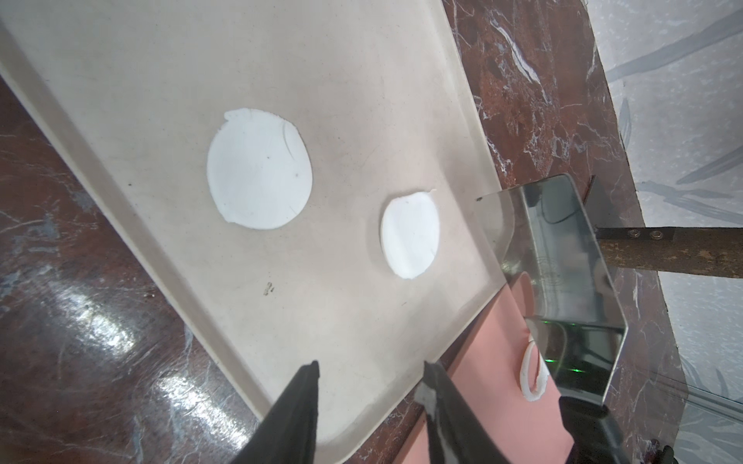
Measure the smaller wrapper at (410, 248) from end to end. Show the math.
Physical span ≈ 6.7 cm
Edge pixels: (410, 194), (410, 278)
Span in the image = 278 - 194 = 84 px
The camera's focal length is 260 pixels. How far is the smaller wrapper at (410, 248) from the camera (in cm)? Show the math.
Distance from the camera = focal length × physical span / span in the image = 260 × 6.7 / 84 = 20.7 cm
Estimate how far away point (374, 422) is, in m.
0.20
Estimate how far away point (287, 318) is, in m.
0.17
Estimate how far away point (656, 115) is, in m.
0.41
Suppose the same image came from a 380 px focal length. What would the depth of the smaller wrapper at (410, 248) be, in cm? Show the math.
Distance from the camera = focal length × physical span / span in the image = 380 × 6.7 / 84 = 30.3 cm
